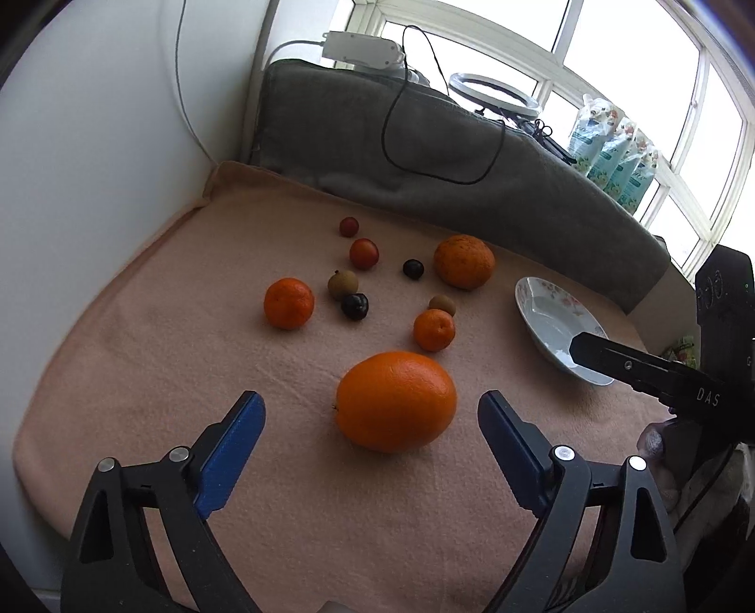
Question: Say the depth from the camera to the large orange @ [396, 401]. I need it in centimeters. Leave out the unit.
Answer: 14.9

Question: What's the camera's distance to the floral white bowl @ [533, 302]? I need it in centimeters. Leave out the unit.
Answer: 34.3

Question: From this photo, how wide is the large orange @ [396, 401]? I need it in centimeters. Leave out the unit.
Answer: 7.2

